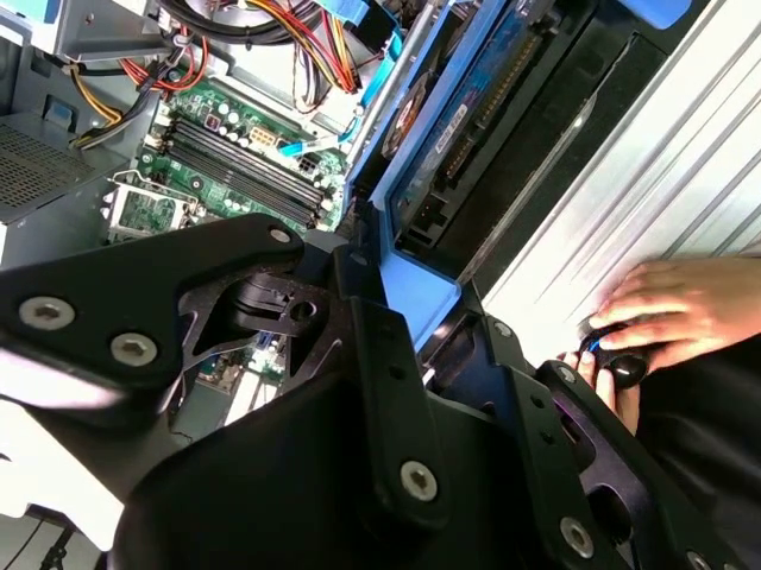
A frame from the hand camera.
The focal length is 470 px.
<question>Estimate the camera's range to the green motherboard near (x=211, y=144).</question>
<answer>~380 mm</answer>
